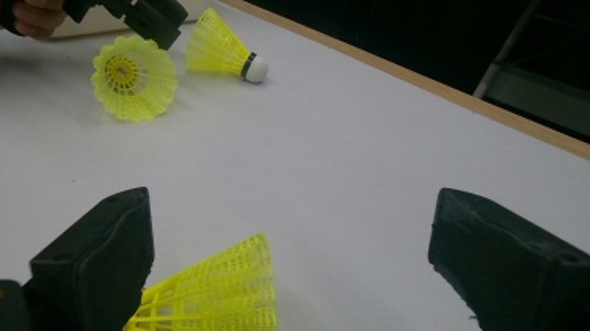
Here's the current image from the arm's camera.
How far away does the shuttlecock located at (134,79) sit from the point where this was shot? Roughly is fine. Close to 28 cm.
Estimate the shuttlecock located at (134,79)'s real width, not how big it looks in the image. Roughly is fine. I'd say 6 cm.
